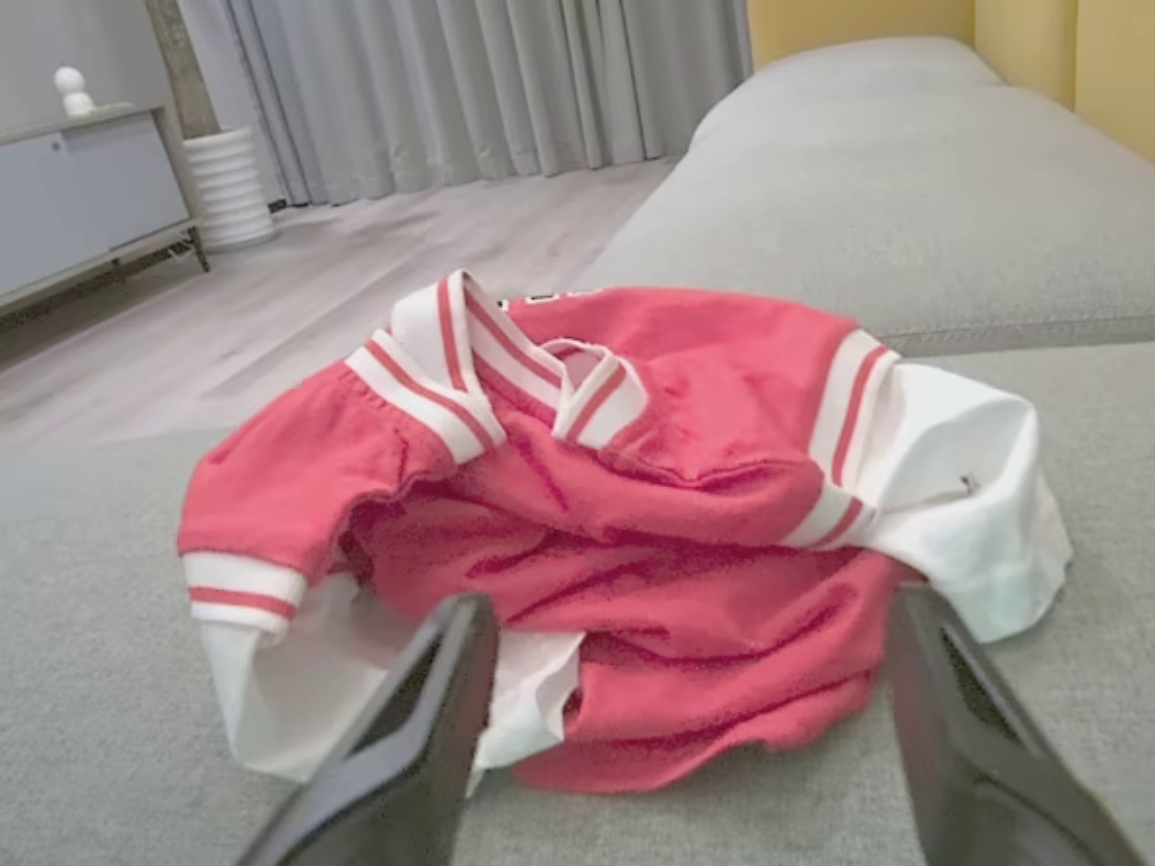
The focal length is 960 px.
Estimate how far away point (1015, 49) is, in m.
1.738
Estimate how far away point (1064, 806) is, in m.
0.076
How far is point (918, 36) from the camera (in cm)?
245.9
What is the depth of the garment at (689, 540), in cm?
25.5
